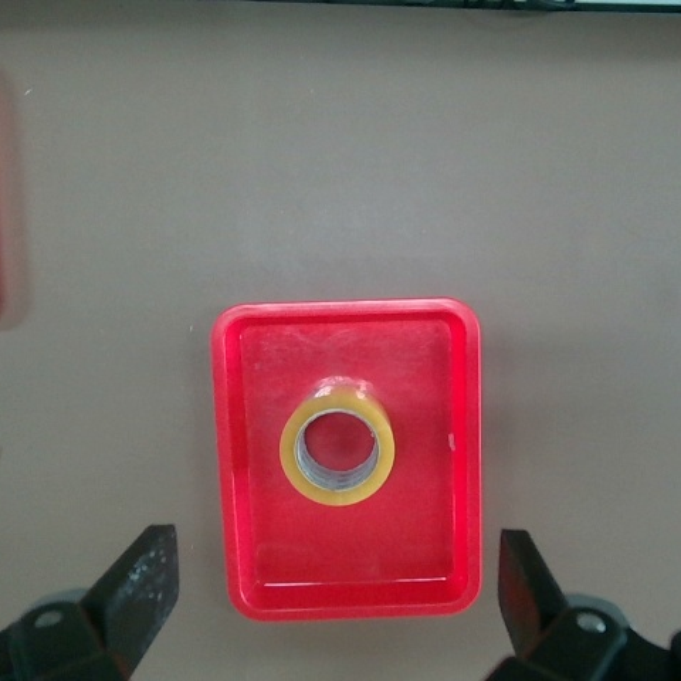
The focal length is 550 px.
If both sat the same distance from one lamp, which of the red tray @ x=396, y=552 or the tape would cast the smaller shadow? the tape
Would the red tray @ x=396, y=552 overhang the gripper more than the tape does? yes
